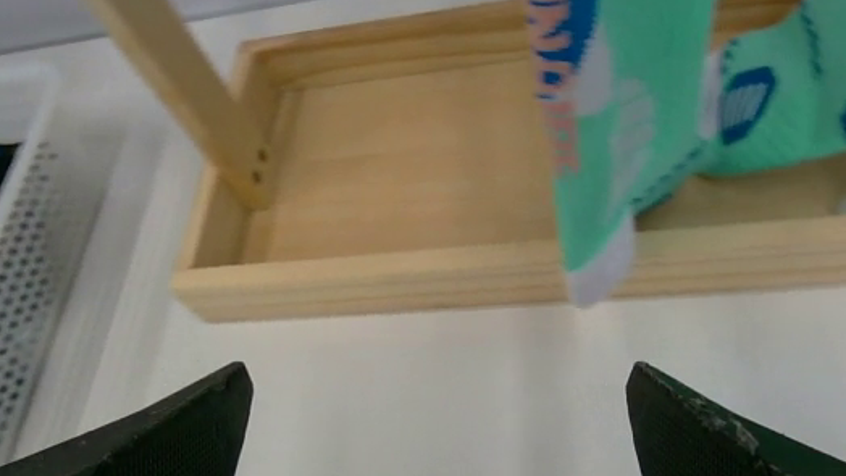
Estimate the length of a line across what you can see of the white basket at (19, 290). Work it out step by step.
Physical size ≈ 27.1 cm
Edges: (19, 68), (19, 430)
Apparent size = 430 - 68 = 362 px
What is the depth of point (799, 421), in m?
0.335
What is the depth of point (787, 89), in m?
0.350
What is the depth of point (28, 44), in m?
0.721
